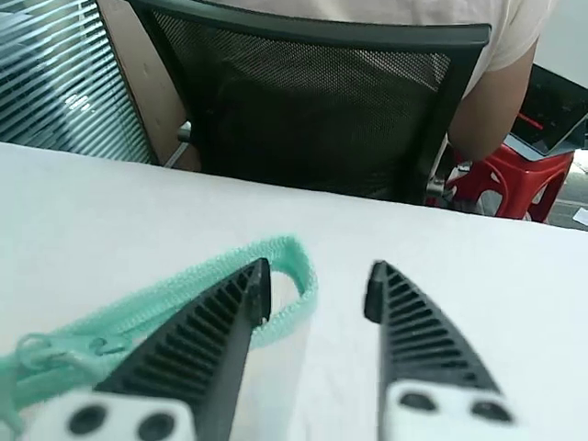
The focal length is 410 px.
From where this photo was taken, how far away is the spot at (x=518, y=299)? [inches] 15.5 inches
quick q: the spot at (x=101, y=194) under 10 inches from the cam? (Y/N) N
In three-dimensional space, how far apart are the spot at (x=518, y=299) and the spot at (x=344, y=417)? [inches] 8.0 inches
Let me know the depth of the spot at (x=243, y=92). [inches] 23.1 inches
